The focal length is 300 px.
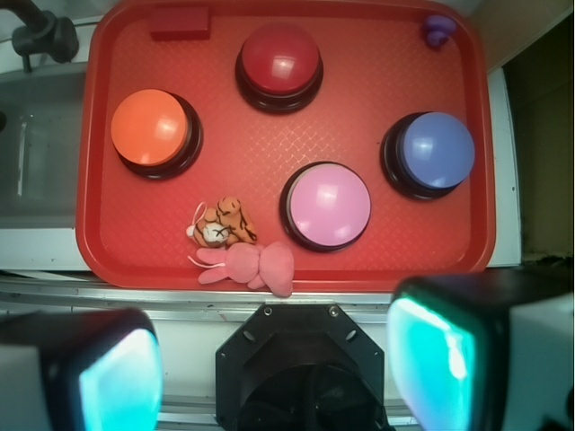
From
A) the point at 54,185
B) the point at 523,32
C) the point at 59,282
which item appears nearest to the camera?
the point at 523,32

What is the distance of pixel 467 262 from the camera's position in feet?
0.928

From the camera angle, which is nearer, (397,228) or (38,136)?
(397,228)

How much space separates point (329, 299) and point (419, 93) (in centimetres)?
22.8

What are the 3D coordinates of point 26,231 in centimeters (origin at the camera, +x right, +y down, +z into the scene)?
(-26.1, 1.2, 29.5)

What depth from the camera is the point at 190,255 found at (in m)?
0.289

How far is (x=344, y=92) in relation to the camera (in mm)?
296

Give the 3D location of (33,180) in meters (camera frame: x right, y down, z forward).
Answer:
(-0.302, -0.049, 0.353)

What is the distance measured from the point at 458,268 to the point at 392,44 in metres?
0.239

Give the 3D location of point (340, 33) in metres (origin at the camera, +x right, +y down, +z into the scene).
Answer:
(0.070, -0.194, 0.299)

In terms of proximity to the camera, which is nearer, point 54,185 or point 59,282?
point 59,282

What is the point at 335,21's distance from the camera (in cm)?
30.0

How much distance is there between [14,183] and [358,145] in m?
0.413

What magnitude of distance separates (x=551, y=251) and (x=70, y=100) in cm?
56.1

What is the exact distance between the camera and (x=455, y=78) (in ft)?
0.974

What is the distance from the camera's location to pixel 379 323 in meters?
0.284

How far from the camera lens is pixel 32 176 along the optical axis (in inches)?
13.91

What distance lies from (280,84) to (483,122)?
0.673ft

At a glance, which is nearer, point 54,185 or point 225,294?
point 225,294

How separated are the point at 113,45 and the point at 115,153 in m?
0.120

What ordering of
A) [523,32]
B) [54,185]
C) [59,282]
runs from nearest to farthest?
[523,32] → [59,282] → [54,185]

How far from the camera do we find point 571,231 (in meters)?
0.255

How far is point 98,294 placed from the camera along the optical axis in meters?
0.290
